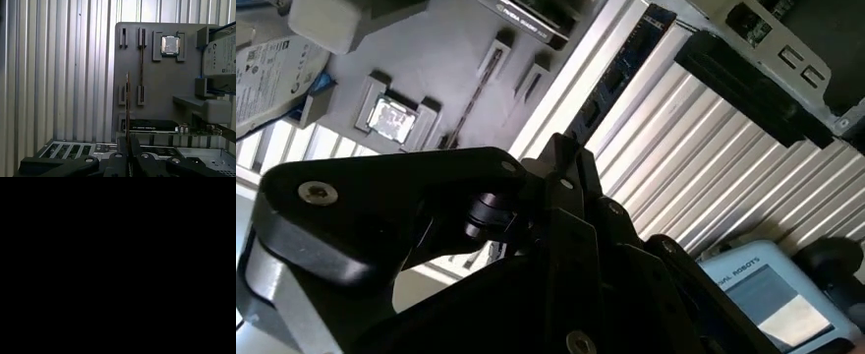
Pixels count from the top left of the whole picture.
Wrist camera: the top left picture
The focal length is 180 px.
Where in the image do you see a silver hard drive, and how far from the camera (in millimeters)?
(233, 59), 265 millimeters

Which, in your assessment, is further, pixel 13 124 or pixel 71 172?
pixel 13 124

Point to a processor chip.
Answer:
(169, 45)

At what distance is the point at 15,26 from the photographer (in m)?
0.34

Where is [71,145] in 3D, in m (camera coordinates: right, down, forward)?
(-0.089, 0.108, 0.338)

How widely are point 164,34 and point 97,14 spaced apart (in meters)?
0.14

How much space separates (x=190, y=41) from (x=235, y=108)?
0.546ft

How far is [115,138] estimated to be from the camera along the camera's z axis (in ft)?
1.19

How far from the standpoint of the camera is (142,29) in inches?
13.07

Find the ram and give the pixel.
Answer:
(128, 107)

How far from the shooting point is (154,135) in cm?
37.0

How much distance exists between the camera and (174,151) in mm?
343

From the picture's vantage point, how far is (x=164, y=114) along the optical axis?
1.179 feet

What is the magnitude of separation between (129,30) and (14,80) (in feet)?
0.80

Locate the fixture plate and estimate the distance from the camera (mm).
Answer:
(160, 90), 356 mm

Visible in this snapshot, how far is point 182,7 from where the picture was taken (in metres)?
0.35

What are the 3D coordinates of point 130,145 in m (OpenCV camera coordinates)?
(0.010, 0.045, 0.141)

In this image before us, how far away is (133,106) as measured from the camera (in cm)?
35.6

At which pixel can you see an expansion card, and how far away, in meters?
(169, 126), 0.291 meters

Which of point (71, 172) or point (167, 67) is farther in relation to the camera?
point (167, 67)

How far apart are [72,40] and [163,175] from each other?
316mm
